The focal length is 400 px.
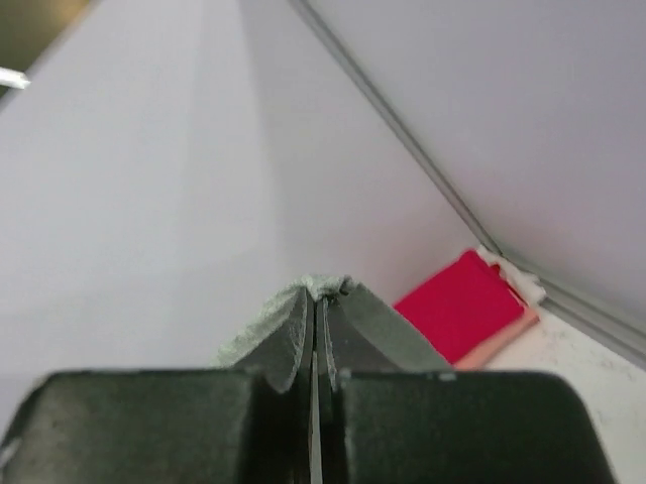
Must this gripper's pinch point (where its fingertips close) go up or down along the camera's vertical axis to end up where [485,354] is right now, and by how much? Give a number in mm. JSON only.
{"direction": "down", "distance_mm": 185}

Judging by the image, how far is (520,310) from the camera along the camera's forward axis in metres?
0.698

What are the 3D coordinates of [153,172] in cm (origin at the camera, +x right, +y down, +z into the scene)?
(-33.0, -13.8, 77.5)

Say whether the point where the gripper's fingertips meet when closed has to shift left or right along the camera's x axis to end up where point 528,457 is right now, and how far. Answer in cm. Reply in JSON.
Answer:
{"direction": "right", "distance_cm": 1.8}

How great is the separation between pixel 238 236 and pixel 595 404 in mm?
690

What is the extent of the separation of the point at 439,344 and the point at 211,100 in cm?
64.5

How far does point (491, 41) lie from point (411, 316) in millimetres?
576

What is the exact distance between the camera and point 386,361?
8.0 centimetres

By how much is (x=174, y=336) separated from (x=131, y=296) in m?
0.128

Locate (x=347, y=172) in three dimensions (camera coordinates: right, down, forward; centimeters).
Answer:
(5.7, -15.2, 85.5)

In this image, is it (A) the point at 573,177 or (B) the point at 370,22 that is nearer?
(A) the point at 573,177

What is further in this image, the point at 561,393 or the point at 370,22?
the point at 370,22

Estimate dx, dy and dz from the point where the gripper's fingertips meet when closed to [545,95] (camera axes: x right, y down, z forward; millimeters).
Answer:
(239, -177, 263)

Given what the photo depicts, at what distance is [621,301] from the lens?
2.081 ft

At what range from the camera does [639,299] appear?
1.900ft

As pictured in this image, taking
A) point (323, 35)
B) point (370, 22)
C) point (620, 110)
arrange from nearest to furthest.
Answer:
point (620, 110), point (370, 22), point (323, 35)

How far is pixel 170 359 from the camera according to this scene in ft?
2.940

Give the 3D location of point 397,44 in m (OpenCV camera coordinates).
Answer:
(0.112, -0.292, 0.578)

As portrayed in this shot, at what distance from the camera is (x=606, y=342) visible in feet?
2.071

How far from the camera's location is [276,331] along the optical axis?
101 millimetres

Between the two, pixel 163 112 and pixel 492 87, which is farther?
pixel 163 112

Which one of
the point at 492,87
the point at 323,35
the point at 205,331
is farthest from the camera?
the point at 205,331

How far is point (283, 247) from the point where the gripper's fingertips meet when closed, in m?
0.730

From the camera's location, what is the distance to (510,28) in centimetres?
38.0

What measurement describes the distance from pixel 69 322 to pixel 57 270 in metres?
0.116

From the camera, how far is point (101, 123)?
0.731 metres

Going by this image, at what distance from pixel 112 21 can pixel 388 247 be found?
70.2 centimetres
